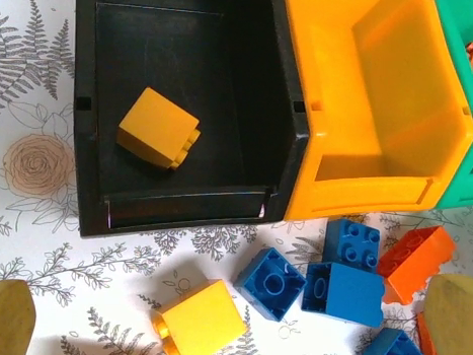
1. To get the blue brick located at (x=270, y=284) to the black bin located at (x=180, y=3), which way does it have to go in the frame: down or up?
Up
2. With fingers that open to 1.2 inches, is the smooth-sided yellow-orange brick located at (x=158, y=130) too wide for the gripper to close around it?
Yes
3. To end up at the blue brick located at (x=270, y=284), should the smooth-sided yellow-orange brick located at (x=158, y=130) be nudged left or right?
Right
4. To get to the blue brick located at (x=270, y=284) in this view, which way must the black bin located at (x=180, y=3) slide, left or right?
Right
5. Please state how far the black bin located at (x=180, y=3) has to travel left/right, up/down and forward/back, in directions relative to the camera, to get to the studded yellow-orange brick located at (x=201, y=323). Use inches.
Right 0.8 inches, down 8.0 inches, back 3.3 inches
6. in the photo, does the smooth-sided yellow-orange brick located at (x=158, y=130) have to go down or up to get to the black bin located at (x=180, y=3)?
Up
